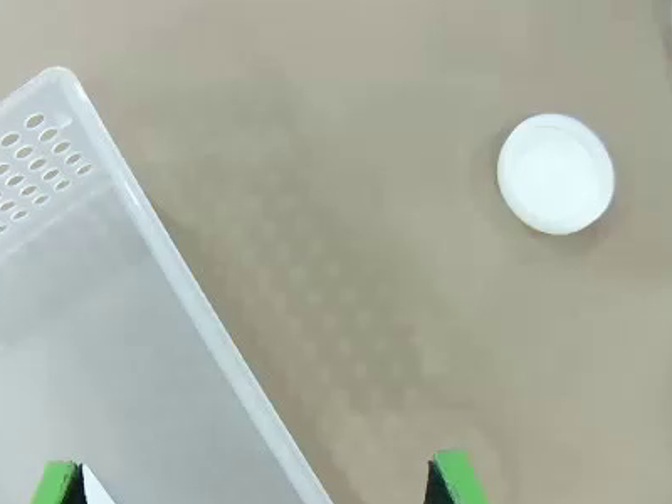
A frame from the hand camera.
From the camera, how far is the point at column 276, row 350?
Looking through the camera, the point at column 276, row 350 is about 24.6 centimetres away.
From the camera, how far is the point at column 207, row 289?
Looking through the camera, the point at column 207, row 289 is about 25.1 centimetres away.
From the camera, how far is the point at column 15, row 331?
Looking through the camera, the point at column 15, row 331 is about 24.4 centimetres away.
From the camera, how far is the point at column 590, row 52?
Looking through the camera, the point at column 590, row 52 is about 27.9 centimetres away.
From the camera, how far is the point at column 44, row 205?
Looking through the camera, the point at column 44, row 205 is about 24.5 centimetres away.
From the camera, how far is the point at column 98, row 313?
Looking through the camera, the point at column 98, row 313 is about 24.6 centimetres away.
